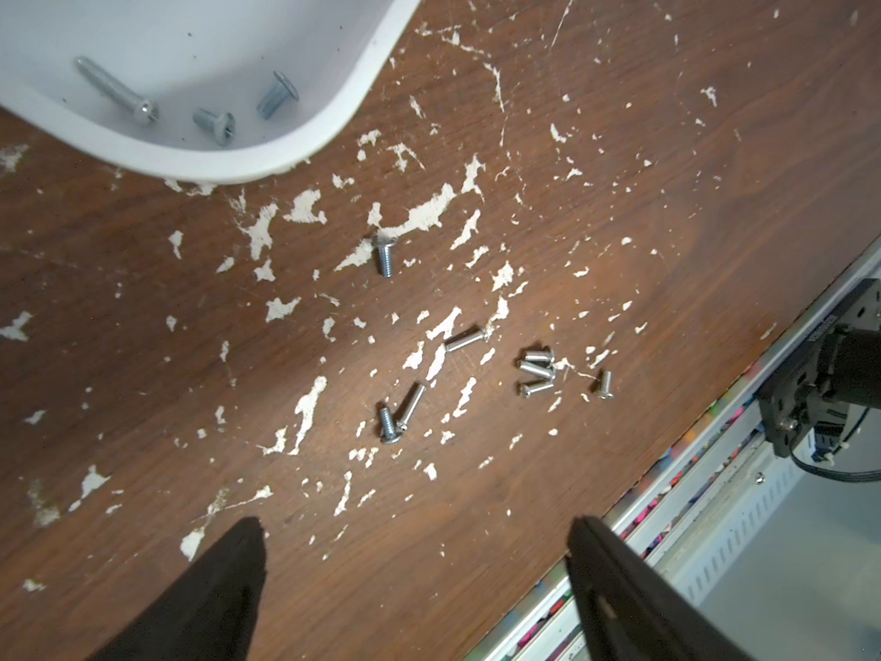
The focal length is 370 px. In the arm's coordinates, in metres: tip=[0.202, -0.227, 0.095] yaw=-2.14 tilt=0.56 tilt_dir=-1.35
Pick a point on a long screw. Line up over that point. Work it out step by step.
Long screw: at (406, 411)
Where the gripper would land: (340, 428)
Gap right in the picture ≈ 0.031 m
Gap up in the picture ≈ 0.005 m
Picture right, in the arm's axes = (cos(yaw), sin(yaw)) = (cos(-2.14), sin(-2.14)) = (-0.539, -0.842)
Picture up, in the arm's axes = (-sin(yaw), cos(yaw)) = (0.842, -0.539)
Move = gap right × picture right + gap up × picture up = 0.031 × (-0.539, -0.842) + 0.005 × (0.842, -0.539) = (-0.012, -0.029) m
Target = tip + move = (0.202, -0.227) + (-0.012, -0.029) = (0.190, -0.256) m
Length of the move = √((-0.012)² + (-0.029)²) = 0.031 m
Lined up already (within 0.02 m)? 0.031 ≥ 0.02, so no
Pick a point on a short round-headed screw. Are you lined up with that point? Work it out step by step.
Short round-headed screw: at (218, 125)
Where the gripper would land: (340, 428)
Gap right in the picture ≈ -0.044 m
Gap up in the picture ≈ 0.115 m
Picture right, in the arm's axes = (cos(yaw), sin(yaw)) = (cos(-2.14), sin(-2.14)) = (-0.539, -0.842)
Picture up, in the arm's axes = (-sin(yaw), cos(yaw)) = (0.842, -0.539)
Move = gap right × picture right + gap up × picture up = -0.044 × (-0.539, -0.842) + 0.115 × (0.842, -0.539) = (0.121, -0.025) m
Target = tip + move = (0.202, -0.227) + (0.121, -0.025) = (0.323, -0.252) m
Length of the move = √(0.121² + (-0.025)²) = 0.124 m
Lined up (within 0.02 m)? 0.124 ≥ 0.02, so no
